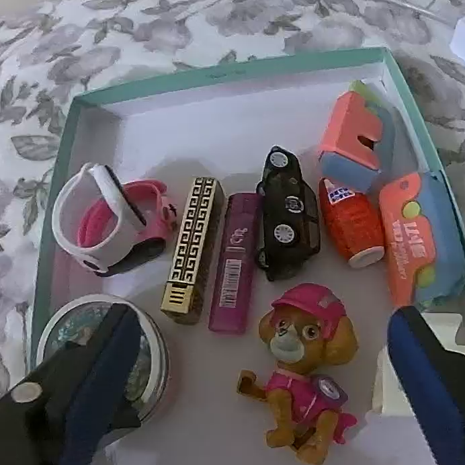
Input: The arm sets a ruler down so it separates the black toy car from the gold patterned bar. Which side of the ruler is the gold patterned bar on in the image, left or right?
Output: Left
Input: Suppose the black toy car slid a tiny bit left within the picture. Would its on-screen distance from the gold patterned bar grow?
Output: No
